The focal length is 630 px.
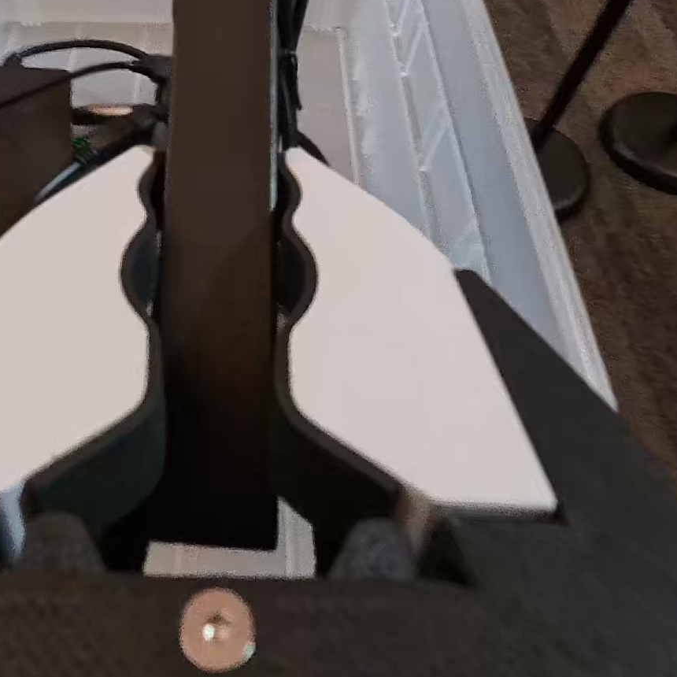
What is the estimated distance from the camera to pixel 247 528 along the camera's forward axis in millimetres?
110

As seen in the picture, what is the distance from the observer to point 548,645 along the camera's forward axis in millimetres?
61

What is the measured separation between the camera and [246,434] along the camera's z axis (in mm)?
109

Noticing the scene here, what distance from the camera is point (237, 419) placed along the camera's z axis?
0.358 feet

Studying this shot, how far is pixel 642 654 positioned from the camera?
0.066 meters

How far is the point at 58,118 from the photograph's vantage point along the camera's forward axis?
229 millimetres
